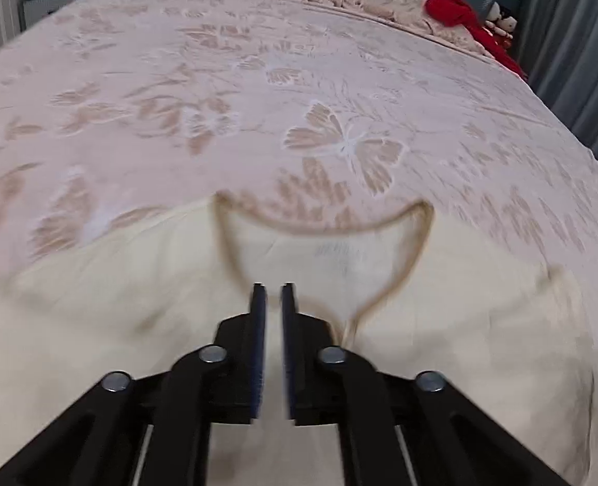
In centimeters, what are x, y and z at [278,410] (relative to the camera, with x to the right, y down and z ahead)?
(-1.1, 10.1, 17.1)

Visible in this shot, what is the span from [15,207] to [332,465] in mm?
312

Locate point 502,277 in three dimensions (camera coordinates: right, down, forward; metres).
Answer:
(0.209, 0.040, 0.277)

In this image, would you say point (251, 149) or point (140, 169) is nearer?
point (140, 169)

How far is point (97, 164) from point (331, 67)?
0.403 metres

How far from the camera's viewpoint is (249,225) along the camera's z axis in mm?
247

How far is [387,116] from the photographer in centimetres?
40.8

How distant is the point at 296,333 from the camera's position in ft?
0.305

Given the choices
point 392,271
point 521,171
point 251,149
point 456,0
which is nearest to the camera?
point 392,271

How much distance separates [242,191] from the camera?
0.268m

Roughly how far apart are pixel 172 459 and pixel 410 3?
130.9 centimetres

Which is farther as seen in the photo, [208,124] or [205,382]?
[208,124]

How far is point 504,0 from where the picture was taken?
122.6 cm

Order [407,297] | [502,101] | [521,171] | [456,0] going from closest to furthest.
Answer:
[407,297] < [521,171] < [502,101] < [456,0]

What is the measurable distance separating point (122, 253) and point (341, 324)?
0.157 meters

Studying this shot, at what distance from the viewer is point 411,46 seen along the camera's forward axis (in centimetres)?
73.8

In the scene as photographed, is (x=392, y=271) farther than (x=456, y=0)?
No

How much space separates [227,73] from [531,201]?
0.489 m

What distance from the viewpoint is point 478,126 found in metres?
0.495

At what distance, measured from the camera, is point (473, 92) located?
62.8cm

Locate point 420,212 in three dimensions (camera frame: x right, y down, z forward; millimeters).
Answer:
(104, -24, 258)

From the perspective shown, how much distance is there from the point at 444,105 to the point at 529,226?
27.9 centimetres

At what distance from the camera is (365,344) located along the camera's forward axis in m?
0.200
